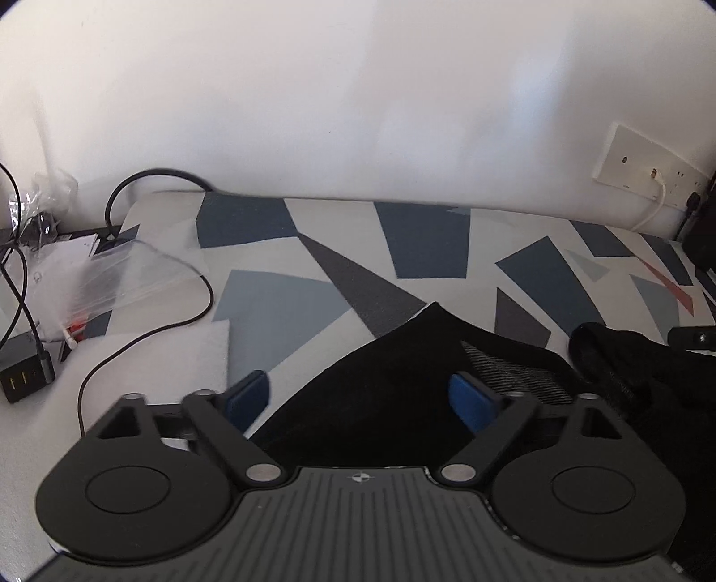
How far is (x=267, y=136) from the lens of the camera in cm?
29.3

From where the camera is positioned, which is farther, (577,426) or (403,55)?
(403,55)

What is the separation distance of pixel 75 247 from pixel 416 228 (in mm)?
376

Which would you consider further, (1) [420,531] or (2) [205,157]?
(2) [205,157]

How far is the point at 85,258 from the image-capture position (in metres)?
0.259

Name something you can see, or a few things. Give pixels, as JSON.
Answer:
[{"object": "black garment", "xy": [394, 376]}]

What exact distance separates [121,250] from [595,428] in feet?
1.169

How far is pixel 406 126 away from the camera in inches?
11.81

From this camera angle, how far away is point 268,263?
27.3 centimetres

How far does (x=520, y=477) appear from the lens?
54mm

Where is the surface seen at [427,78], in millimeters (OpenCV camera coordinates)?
(64, -205, 263)

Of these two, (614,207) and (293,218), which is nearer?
(293,218)

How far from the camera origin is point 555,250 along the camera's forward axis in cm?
32.9

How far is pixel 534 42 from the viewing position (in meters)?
0.228

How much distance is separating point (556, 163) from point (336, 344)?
340 mm

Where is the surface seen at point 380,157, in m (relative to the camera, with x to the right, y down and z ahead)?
(0.022, -0.141, 0.323)

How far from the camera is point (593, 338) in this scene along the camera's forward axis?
0.221 metres

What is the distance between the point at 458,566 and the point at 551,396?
18.1 centimetres
